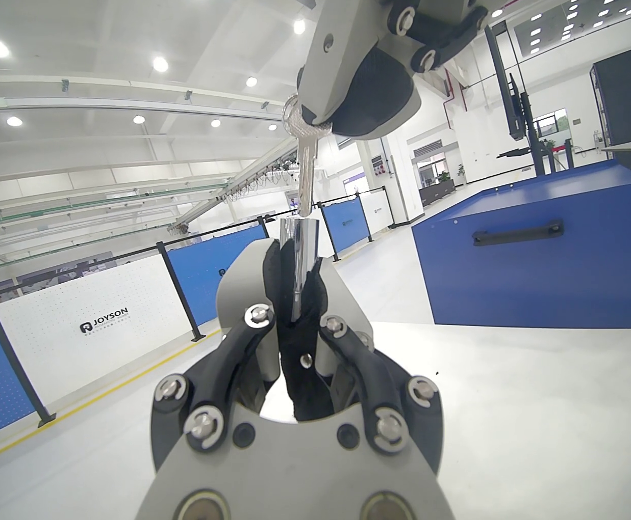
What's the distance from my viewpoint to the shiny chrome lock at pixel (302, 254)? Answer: 0.122 meters
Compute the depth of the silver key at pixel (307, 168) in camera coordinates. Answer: 0.123 meters
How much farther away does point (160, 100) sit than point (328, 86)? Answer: 3.706 meters
